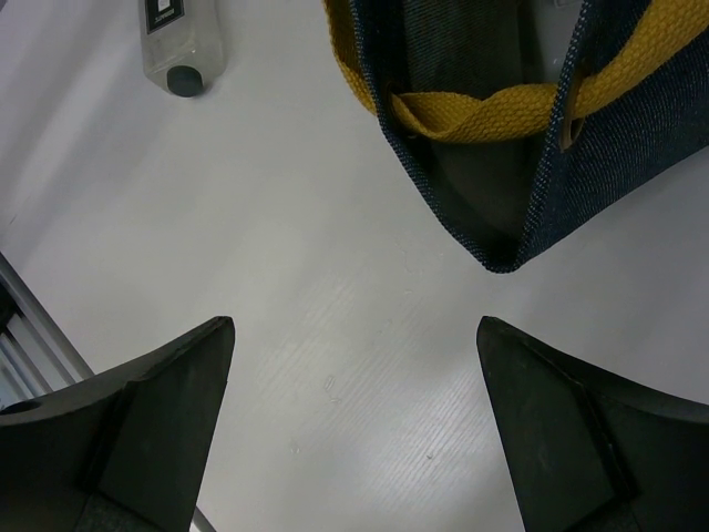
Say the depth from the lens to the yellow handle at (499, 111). ~13.4cm.
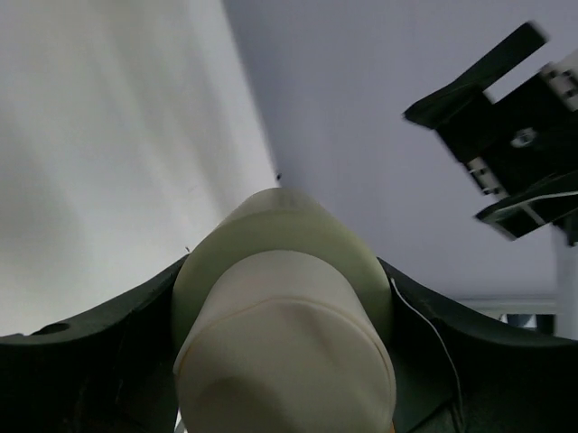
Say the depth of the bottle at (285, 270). ~8.6cm.
